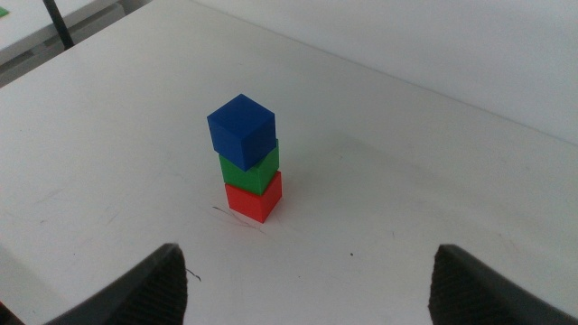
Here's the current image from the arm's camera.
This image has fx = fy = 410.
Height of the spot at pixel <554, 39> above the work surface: 13.7 centimeters
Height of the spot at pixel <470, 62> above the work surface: 6.7 centimeters
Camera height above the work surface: 44.6 centimeters
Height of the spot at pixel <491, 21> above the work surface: 13.4 centimeters
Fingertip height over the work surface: 33.5 centimeters
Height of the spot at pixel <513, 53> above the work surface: 10.0 centimeters
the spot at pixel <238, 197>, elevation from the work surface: 3.5 centimeters
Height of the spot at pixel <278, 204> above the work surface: 0.0 centimeters
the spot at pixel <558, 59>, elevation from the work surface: 11.2 centimeters
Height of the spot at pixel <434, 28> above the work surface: 10.0 centimeters
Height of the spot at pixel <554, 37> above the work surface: 14.0 centimeters
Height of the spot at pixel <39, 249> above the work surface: 0.0 centimeters
